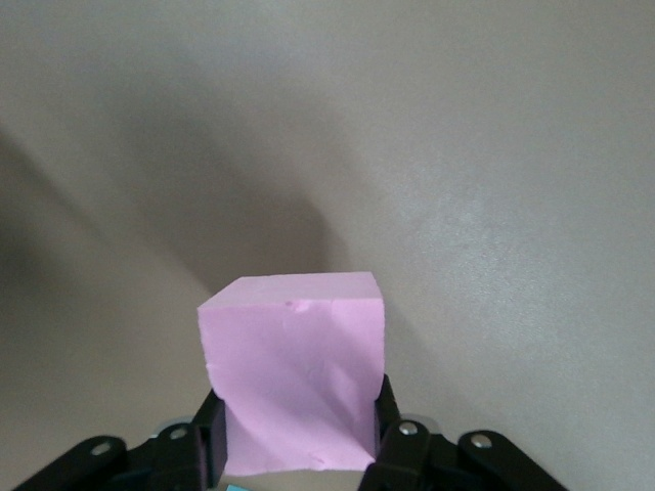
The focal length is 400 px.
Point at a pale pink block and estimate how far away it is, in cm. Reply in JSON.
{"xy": [294, 342], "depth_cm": 12.8}
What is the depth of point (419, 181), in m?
0.23
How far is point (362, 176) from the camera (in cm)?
22.9
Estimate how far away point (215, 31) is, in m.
0.22
